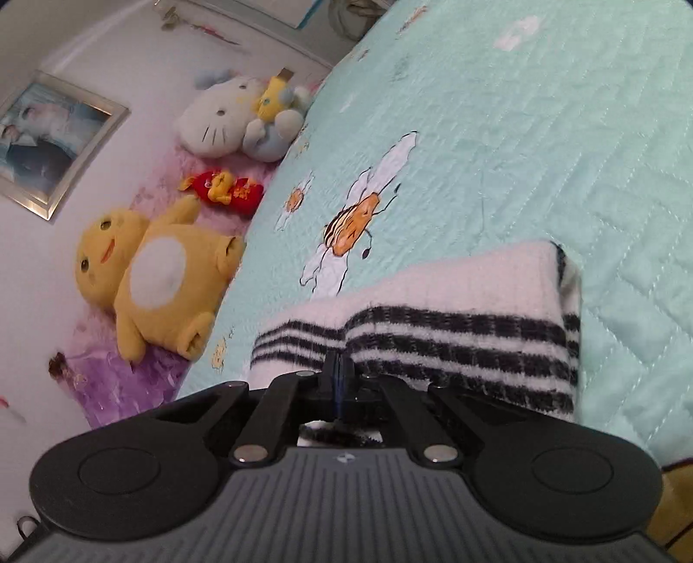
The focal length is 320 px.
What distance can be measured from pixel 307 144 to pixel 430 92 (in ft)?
2.008

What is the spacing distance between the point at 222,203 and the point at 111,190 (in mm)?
656

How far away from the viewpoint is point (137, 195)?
1.141m

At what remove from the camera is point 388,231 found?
0.251m

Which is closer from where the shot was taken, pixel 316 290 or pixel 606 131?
pixel 606 131

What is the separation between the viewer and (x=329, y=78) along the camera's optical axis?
1.311 metres

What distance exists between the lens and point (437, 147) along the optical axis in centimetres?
23.7

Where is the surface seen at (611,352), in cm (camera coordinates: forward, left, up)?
(7.8, -8.6, -2.2)

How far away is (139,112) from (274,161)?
2.995 feet

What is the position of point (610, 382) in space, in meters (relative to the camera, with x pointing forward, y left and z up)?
(0.074, -0.083, -0.031)

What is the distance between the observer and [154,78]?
4.544ft

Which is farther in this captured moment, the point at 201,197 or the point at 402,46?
the point at 201,197

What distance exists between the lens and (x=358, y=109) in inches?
21.01

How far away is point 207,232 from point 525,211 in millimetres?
1035

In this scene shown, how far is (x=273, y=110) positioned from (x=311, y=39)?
4.371 feet

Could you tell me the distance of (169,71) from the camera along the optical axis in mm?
1445

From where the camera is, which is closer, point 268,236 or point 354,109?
point 354,109

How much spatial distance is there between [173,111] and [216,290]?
125.5 centimetres

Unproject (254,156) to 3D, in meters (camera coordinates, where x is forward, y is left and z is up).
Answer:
(1.315, 0.421, 0.564)

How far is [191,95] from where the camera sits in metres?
1.505

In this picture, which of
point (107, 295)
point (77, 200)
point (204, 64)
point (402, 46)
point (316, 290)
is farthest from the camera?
point (204, 64)

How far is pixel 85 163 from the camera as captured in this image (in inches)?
44.43

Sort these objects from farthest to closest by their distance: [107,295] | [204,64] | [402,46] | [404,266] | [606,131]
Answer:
[204,64]
[107,295]
[402,46]
[404,266]
[606,131]
